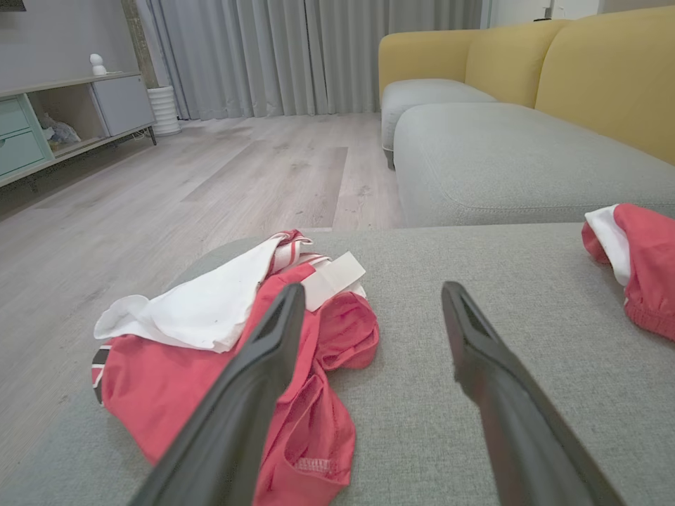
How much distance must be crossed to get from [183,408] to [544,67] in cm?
173.2

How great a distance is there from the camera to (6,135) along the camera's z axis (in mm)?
1645

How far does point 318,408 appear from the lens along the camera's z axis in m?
0.20

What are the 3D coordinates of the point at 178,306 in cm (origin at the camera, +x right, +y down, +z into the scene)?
(-12.2, 4.1, 27.6)

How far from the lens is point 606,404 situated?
193 mm

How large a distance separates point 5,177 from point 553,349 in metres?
2.21

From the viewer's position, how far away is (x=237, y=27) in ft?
10.77

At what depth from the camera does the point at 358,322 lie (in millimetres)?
266

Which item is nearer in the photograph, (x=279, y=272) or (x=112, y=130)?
(x=279, y=272)

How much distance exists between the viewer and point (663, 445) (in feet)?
0.55

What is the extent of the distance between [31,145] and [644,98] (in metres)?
2.48

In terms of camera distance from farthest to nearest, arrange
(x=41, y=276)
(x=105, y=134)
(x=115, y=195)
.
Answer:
1. (x=105, y=134)
2. (x=115, y=195)
3. (x=41, y=276)

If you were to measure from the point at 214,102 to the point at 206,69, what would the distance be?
29.0 cm

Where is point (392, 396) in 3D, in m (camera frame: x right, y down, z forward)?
(0.037, 0.096, 0.223)

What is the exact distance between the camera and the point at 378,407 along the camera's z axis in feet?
0.71

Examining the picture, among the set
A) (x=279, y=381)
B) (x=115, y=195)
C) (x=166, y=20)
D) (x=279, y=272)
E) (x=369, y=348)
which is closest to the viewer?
(x=279, y=381)

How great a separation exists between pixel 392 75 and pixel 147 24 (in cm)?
231.0

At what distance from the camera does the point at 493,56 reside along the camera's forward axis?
190.2cm

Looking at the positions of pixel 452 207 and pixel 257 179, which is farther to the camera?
pixel 257 179

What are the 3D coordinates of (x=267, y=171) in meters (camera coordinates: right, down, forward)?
(-0.388, -0.460, 1.996)

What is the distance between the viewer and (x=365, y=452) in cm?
19.5

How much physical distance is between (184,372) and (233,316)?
48 mm
